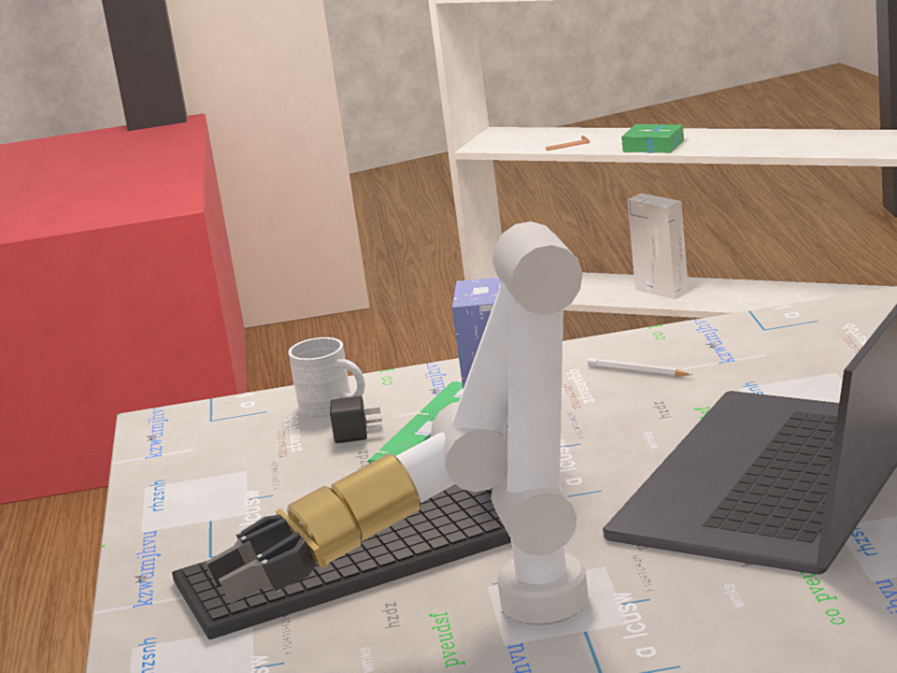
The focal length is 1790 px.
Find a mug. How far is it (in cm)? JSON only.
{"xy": [321, 375], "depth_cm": 210.6}
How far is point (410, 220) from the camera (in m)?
4.720
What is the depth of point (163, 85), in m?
3.844
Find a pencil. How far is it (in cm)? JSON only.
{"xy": [636, 367], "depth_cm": 212.6}
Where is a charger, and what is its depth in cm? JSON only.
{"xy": [352, 419], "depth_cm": 203.6}
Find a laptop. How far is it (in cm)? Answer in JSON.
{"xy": [775, 472], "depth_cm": 183.0}
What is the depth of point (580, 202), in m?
4.681
